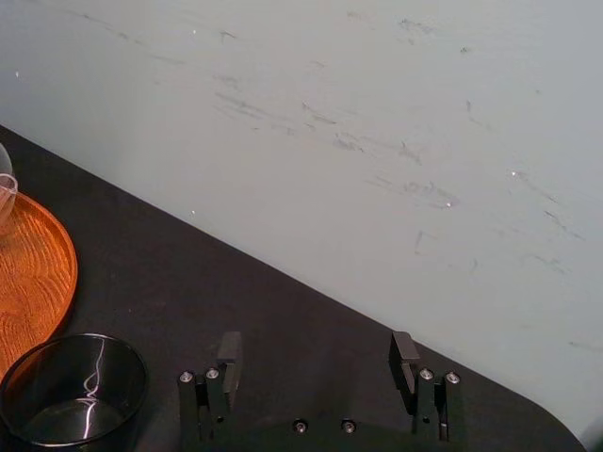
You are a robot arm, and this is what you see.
(1) Point [502, 381] nearer to the lens than point [341, 410]? True or false?
Solution: False
(2) What distance separates point [502, 381] from point [104, 122]?
Solution: 0.557 m
(3) Which is the far one, point [530, 197] or point [104, 122]?
Solution: Point [104, 122]
(4) please estimate depth for point [546, 92]
Solution: 0.311 m
(5) Tell me the distance between the camera and point [562, 308].
Solution: 0.361 m
(6) How far from the camera would you say point [406, 173] is?
Solution: 0.366 m
